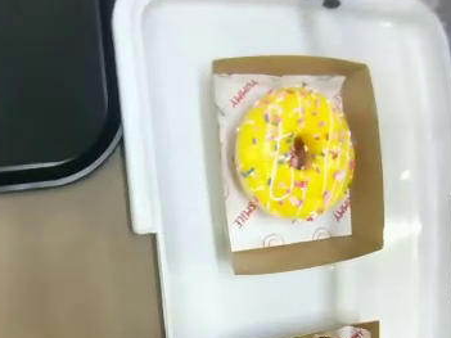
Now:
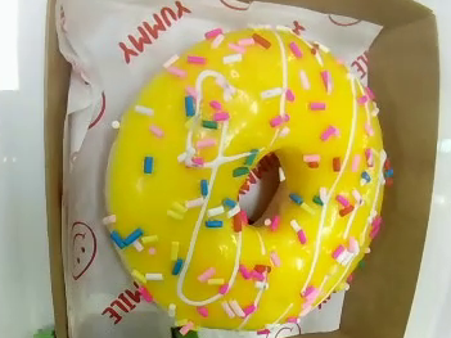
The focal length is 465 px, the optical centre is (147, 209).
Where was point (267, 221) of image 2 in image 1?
[303, 167]
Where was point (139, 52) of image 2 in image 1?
[238, 102]
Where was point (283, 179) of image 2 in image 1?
[306, 150]
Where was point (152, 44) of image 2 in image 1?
[243, 98]
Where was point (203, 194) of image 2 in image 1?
[275, 150]
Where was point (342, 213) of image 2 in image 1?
[333, 158]
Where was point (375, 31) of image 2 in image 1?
[342, 79]
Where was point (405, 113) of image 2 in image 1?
[361, 116]
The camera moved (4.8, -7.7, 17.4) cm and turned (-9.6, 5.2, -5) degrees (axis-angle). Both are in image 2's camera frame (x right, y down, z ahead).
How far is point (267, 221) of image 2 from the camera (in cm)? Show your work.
Match in image 1: (303, 167)
Lens distortion: too large to triangulate
Depth ≈ 13.7 cm
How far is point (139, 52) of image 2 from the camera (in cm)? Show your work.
Match in image 1: (238, 102)
Lens distortion: too large to triangulate
Depth ≈ 13.4 cm
